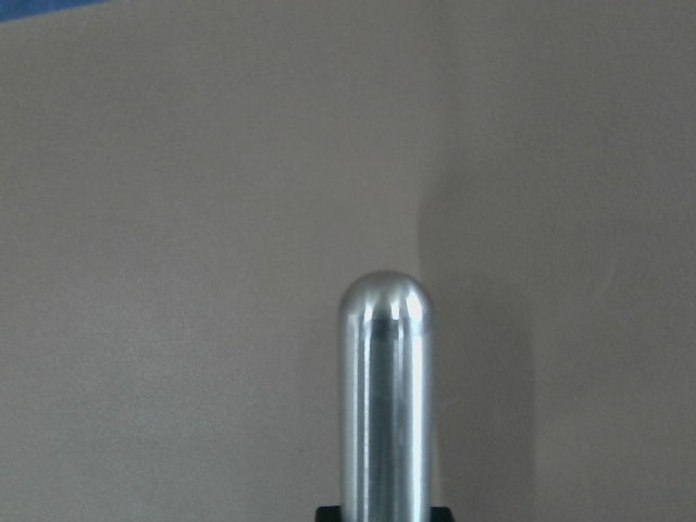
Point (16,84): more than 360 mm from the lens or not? No
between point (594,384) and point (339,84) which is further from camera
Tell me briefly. The farther one is point (594,384).
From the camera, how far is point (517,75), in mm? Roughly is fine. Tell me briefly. Around 132 mm.
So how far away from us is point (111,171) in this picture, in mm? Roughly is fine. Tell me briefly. The depth is 158 mm.
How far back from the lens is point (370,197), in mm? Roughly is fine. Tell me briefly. That's 149 mm.
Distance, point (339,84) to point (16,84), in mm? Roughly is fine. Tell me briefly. I get 99 mm.
